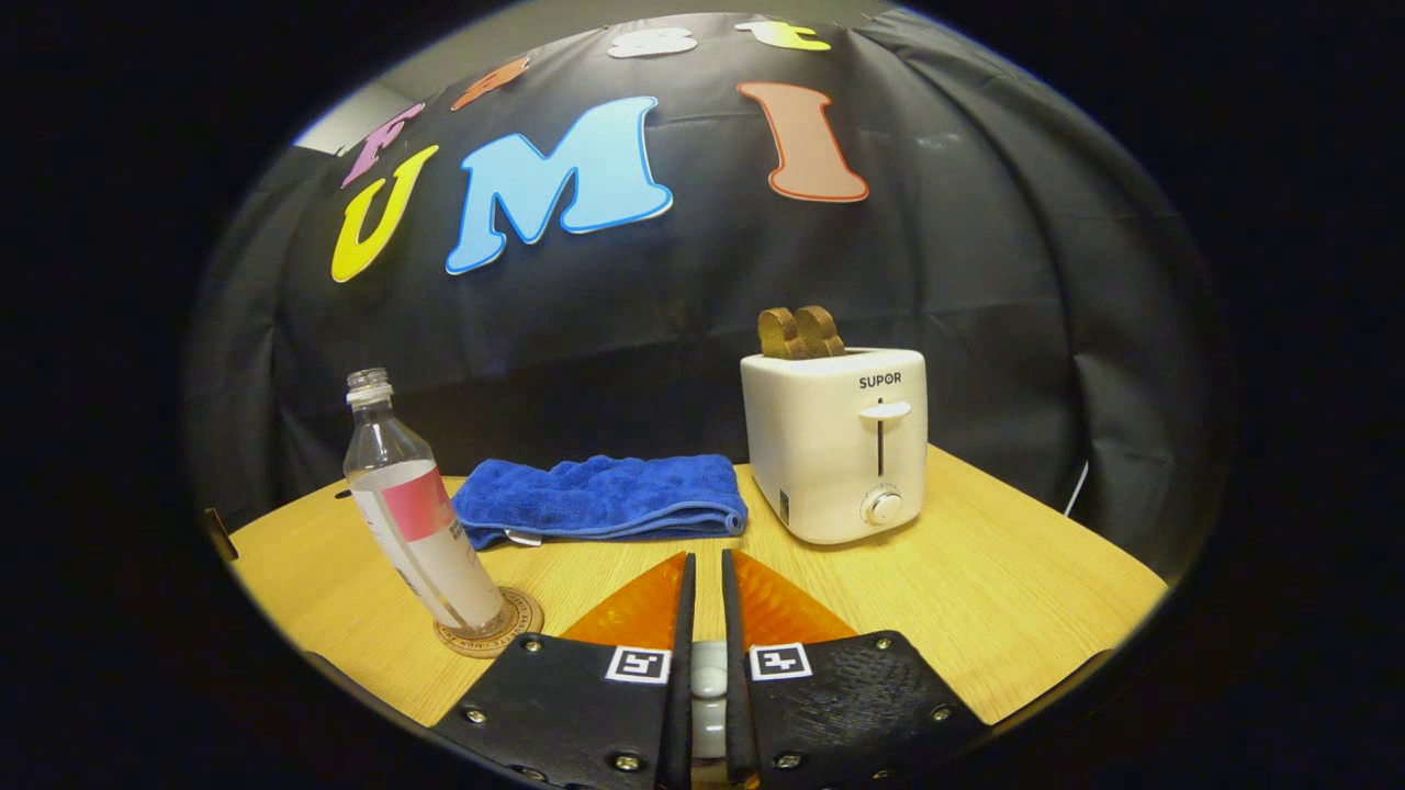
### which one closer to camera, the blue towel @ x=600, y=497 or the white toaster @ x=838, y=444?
white toaster

